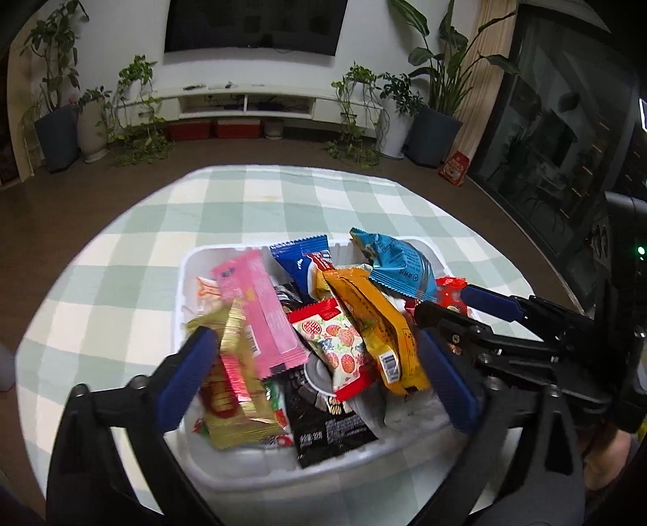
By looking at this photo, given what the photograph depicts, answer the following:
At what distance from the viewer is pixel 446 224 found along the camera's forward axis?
40.9 centimetres

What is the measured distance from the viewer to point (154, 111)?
131.9 cm

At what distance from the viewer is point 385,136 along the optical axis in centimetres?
198.2

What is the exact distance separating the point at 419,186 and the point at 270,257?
6.031 ft

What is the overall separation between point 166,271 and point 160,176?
143.6cm

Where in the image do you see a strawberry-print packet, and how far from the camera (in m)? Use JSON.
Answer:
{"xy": [340, 348], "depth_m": 0.166}

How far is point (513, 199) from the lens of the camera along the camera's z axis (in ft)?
6.743

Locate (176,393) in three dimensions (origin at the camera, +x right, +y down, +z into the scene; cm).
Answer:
(-4.8, 4.6, 6.7)

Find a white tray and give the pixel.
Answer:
(251, 474)

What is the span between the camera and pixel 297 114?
1.701 meters

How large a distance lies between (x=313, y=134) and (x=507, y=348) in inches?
86.34

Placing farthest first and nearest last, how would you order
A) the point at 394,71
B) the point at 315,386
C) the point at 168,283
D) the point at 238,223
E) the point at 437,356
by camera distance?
the point at 394,71
the point at 238,223
the point at 168,283
the point at 315,386
the point at 437,356

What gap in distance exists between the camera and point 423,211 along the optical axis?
0.424 metres

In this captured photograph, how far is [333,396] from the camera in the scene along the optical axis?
15.0 cm

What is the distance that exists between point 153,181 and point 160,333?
4.800 feet

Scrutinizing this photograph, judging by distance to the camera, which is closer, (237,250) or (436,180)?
(237,250)

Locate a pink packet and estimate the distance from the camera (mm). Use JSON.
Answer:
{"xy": [259, 308], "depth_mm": 178}

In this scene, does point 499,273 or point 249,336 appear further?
point 499,273

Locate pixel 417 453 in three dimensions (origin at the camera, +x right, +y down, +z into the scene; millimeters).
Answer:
(81, 156, 143)

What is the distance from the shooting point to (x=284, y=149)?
1.739 metres
